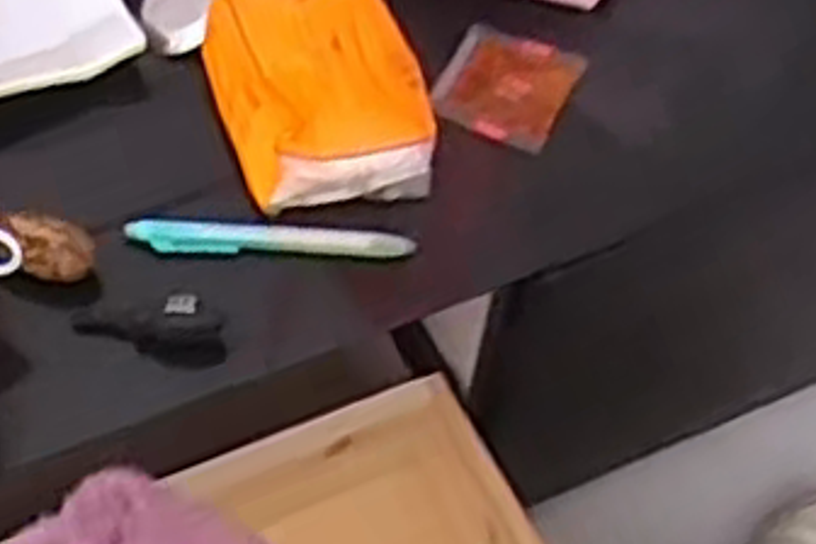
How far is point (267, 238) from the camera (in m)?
0.716
